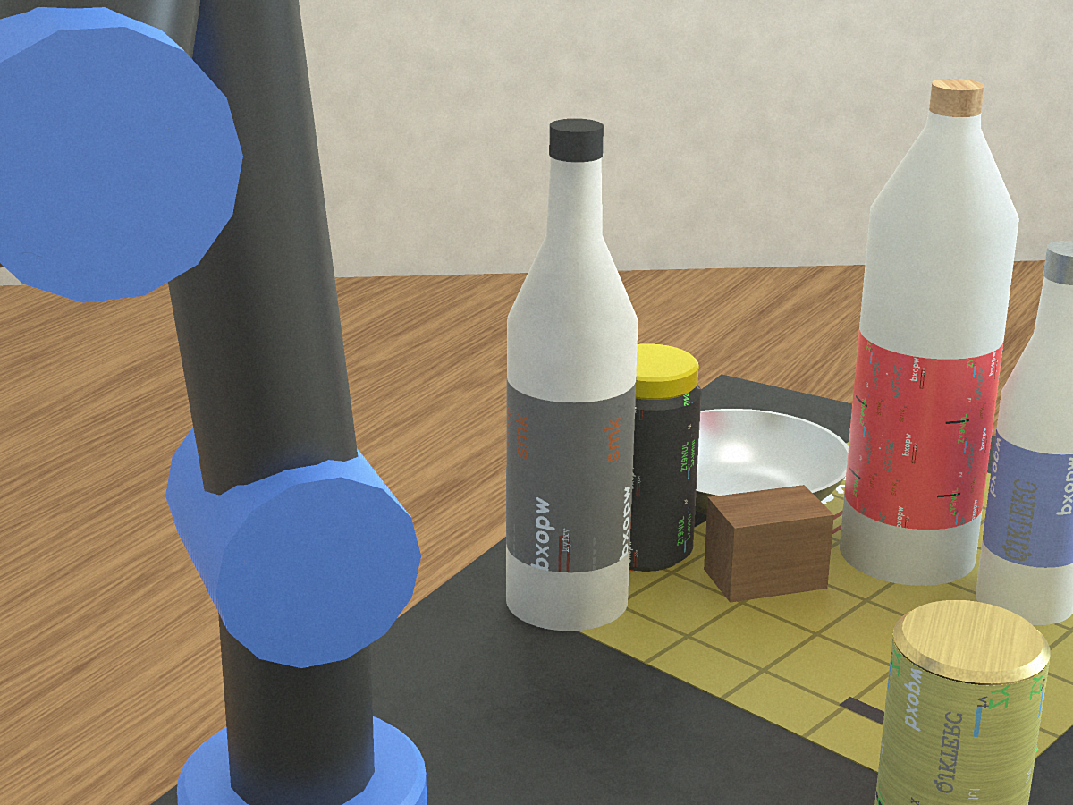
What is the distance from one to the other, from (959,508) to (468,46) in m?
2.823

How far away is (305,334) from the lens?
73.2 cm

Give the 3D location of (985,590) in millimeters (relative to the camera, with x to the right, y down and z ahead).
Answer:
(277, 116, 1070)

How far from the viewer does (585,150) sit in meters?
0.951

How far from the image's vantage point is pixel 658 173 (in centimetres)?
390.8

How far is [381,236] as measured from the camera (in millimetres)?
3900

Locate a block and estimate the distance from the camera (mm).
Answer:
(768, 543), 1069 mm

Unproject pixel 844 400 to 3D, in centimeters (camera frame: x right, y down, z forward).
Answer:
(58.9, -0.4, 331.4)

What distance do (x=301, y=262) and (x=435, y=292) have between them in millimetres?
3127

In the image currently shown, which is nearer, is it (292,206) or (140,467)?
(292,206)

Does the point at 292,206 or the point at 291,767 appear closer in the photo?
the point at 292,206

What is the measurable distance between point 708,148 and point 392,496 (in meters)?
3.222

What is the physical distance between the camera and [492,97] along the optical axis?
3.800 m

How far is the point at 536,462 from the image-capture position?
3.304ft

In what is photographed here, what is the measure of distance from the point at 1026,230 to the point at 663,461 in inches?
125.83

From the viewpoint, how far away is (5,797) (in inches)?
84.47

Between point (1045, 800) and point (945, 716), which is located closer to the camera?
point (945, 716)

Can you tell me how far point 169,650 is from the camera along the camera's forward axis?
246.3cm
